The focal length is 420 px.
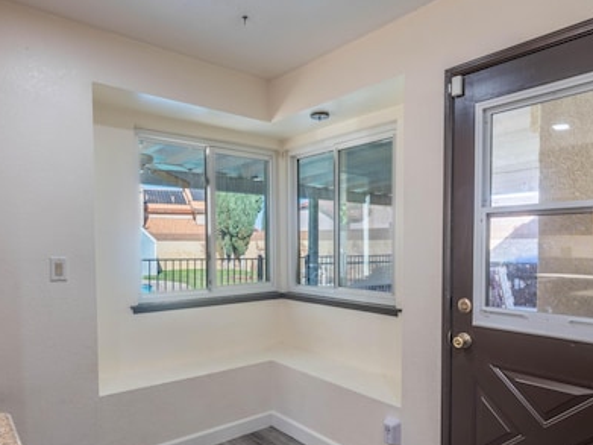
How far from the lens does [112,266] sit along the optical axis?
9.19 ft

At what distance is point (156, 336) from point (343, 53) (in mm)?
2204

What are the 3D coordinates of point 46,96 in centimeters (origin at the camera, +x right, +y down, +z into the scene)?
(-125, -62, 222)

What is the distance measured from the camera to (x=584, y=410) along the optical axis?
1.49 metres

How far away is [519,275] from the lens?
1.70 meters

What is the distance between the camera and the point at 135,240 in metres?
2.91

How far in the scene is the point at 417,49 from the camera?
7.03 ft

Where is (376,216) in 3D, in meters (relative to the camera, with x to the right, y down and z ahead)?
(0.57, -0.03, 2.96)

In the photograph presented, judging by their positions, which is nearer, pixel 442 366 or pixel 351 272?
pixel 442 366

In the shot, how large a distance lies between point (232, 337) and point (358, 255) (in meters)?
1.19

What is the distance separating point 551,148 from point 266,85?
2027 mm

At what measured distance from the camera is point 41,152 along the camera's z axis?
7.20 ft

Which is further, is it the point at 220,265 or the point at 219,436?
the point at 220,265

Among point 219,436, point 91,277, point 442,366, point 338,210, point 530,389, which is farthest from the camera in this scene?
point 338,210

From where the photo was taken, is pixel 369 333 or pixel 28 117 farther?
pixel 369 333

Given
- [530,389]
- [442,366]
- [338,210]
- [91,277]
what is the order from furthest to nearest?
[338,210]
[91,277]
[442,366]
[530,389]

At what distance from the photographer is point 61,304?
2.21 metres

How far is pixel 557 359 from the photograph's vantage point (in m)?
1.56

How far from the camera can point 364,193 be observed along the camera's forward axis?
3066 millimetres

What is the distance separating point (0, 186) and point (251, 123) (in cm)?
162

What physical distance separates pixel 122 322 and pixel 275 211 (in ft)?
4.92

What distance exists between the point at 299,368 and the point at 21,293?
5.58 feet

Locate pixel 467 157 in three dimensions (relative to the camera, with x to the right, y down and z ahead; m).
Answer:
(0.76, -0.28, 1.89)
